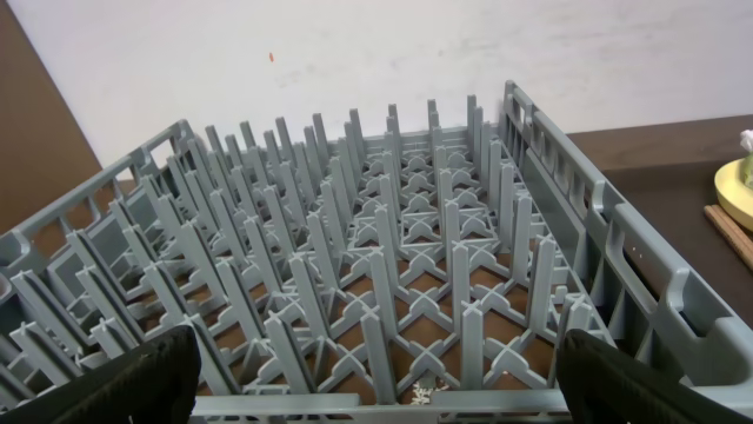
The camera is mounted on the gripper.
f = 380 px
Operator: What is the depth gap between the gripper fingertips and the pegged grey rack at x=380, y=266, along the approach direction only, in inches? Number only.
Robot: 5.7
